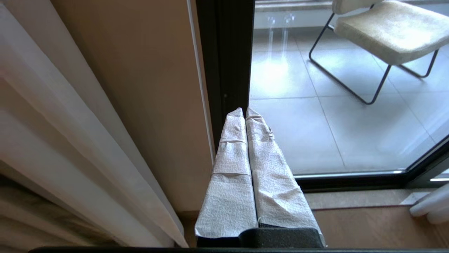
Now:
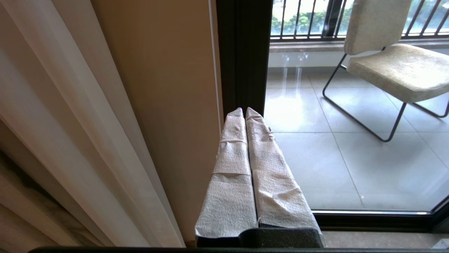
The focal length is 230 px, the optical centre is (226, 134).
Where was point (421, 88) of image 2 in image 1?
[407, 49]
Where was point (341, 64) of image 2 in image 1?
[328, 25]
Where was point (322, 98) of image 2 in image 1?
[308, 61]
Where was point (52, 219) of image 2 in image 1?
[36, 213]
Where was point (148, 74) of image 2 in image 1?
[120, 55]
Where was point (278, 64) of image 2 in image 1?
[263, 26]
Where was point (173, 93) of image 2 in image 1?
[151, 75]
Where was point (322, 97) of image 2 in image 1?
[309, 60]
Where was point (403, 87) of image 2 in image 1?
[390, 49]
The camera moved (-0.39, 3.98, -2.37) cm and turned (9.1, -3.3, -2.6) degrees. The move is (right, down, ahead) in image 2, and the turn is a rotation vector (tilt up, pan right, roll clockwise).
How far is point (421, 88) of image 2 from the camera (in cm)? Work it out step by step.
Match in image 1: (407, 49)
Lens distortion: small
Corrected for the turn = (407, 49) rotated by (-9.1, 3.3, 2.6) degrees = (424, 94)
Shift in y = 94 − 88 = 6 px, too small to triangulate
Depth by eye ≈ 131.3 cm
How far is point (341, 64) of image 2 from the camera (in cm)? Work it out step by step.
Match in image 1: (328, 25)
Lens distortion: small
Corrected for the turn = (328, 25) rotated by (-9.1, 3.3, 2.6) degrees = (342, 69)
Shift in y = 69 − 64 = 5 px, too small to triangulate
Depth by eye ≈ 173.6 cm
